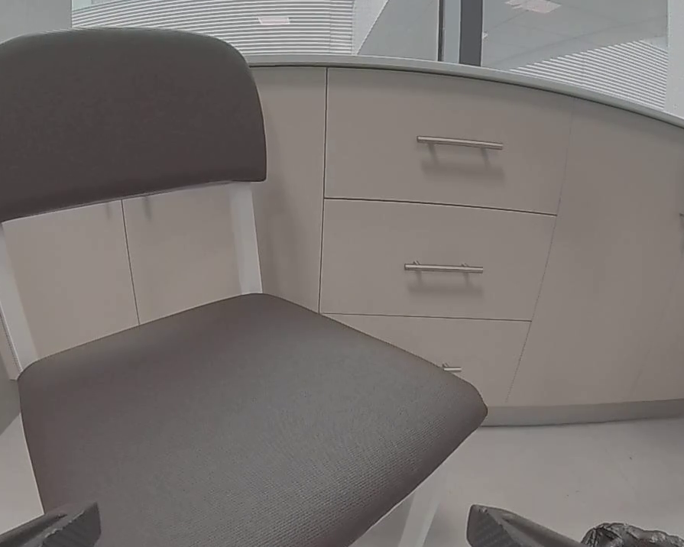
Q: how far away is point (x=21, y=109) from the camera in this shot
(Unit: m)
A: 0.309
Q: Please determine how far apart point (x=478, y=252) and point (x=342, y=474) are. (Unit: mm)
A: 593
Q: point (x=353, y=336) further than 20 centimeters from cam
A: yes
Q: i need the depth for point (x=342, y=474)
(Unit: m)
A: 0.255
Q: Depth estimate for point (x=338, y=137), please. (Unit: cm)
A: 66.8
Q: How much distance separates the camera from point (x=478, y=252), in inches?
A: 29.8
